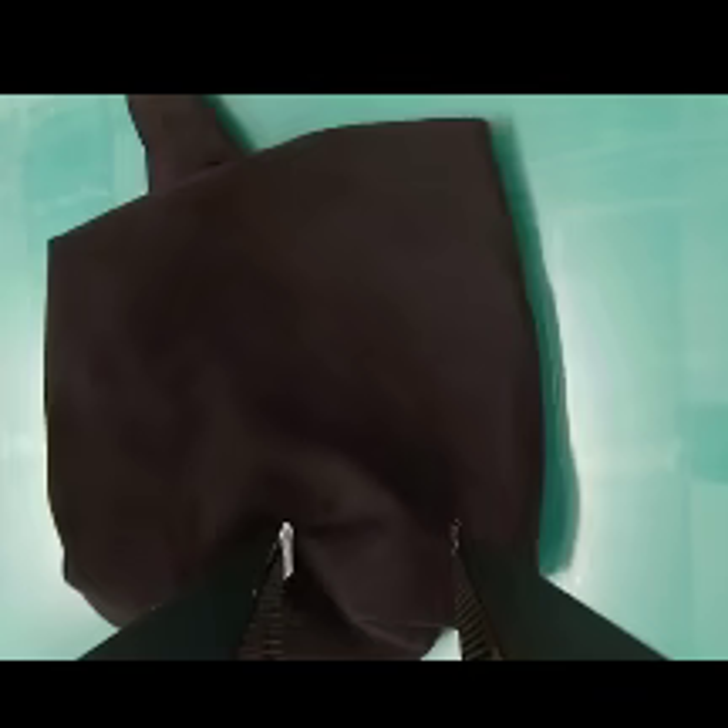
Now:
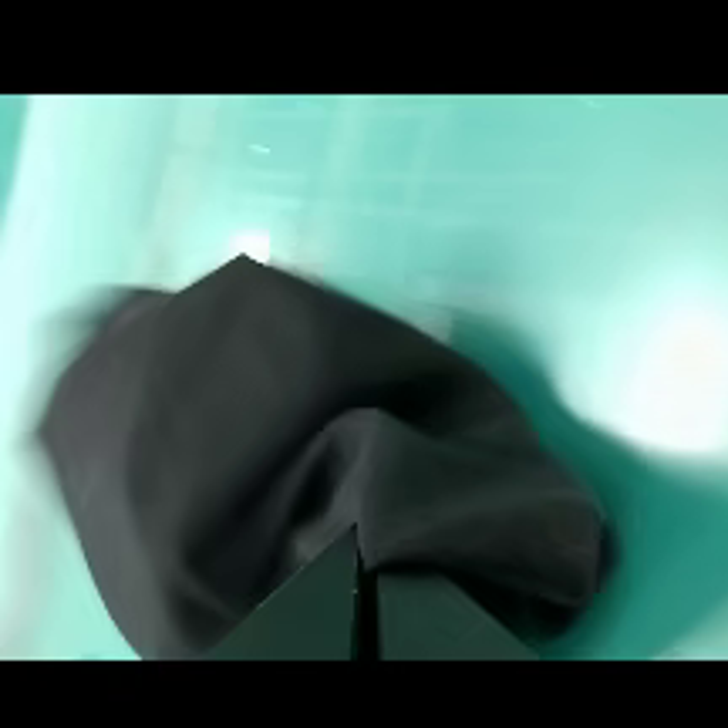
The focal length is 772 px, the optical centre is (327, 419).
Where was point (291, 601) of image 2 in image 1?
on the gripper
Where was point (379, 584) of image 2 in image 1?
on the gripper
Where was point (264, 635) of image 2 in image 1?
on the gripper
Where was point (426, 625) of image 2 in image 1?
on the gripper
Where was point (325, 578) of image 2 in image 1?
on the gripper
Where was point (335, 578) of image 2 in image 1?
on the gripper
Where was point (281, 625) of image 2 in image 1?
on the gripper
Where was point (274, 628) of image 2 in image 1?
on the gripper
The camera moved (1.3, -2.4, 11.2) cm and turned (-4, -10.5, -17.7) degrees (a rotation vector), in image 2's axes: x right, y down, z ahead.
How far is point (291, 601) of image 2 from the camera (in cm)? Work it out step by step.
Same point in image 1: it moves with the camera, so can't triangulate
Depth ~ 12.5 cm
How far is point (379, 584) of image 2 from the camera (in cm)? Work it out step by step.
Same point in image 1: it moves with the camera, so can't triangulate
Depth ~ 13.7 cm
